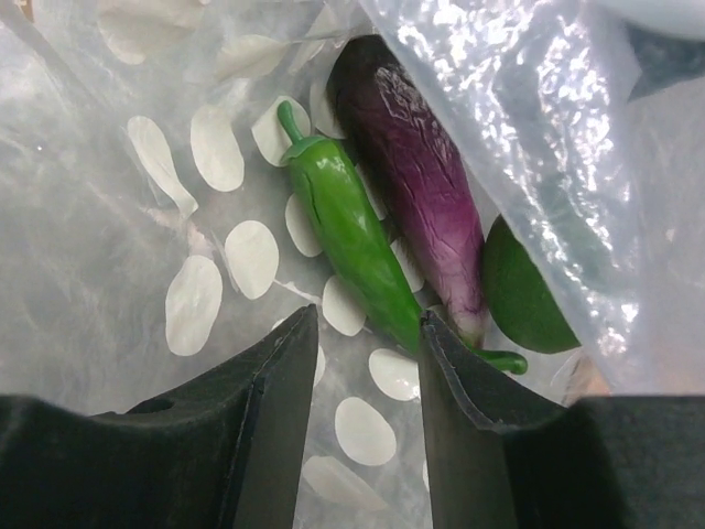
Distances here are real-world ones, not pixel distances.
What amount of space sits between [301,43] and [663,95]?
30.4 cm

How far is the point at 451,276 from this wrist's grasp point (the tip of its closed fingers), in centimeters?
8.5

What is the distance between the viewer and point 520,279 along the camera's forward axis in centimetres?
21.2

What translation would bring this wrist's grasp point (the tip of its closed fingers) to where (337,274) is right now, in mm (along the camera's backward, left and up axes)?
(-66, 10, 13)

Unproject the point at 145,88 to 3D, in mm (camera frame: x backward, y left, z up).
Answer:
(-190, 80, 68)

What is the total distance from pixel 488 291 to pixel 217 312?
12.4 centimetres

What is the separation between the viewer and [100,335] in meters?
0.183

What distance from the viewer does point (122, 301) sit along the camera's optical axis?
0.612 feet

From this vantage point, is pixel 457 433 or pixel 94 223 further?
pixel 94 223

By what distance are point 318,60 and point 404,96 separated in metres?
0.047

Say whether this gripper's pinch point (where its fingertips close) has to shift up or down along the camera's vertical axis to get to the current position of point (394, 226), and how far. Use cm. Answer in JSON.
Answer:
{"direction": "up", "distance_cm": 3.6}

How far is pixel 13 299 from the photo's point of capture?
0.171 meters

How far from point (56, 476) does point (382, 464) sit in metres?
0.222

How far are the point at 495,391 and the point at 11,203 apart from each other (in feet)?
0.567

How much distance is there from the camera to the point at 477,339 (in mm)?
237

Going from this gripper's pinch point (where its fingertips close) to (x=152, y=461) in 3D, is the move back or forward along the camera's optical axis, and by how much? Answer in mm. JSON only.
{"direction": "back", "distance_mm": 101}

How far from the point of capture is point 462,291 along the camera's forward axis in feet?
0.738

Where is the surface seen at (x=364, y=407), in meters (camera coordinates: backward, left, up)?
(-0.235, -0.006, -0.070)

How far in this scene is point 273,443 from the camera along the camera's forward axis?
91mm

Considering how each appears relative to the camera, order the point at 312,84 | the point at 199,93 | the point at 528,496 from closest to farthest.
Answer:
the point at 528,496
the point at 199,93
the point at 312,84

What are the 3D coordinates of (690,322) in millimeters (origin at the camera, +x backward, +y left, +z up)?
(-377, -281, -48)

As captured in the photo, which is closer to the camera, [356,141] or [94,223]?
[94,223]

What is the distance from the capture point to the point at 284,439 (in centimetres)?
10.3

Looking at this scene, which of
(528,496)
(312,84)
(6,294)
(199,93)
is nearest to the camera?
(528,496)

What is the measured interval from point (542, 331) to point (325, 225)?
11.3 cm

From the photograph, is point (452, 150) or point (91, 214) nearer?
point (91, 214)

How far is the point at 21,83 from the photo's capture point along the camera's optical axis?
0.172 meters
